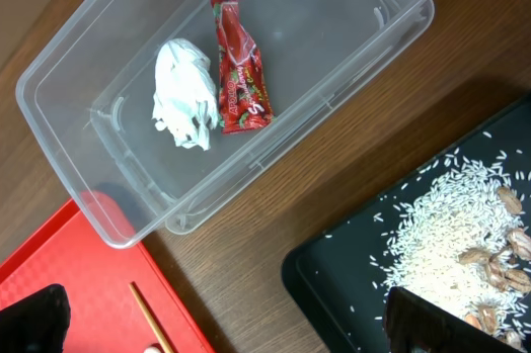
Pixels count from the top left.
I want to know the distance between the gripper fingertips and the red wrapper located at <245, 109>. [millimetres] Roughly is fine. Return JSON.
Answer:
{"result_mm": 240}
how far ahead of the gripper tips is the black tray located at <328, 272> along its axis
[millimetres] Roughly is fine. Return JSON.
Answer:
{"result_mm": 171}
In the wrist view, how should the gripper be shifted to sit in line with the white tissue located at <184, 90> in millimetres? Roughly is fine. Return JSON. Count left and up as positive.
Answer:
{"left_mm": 42, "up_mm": 19}
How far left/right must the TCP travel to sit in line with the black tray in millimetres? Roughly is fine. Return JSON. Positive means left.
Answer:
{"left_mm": -95}
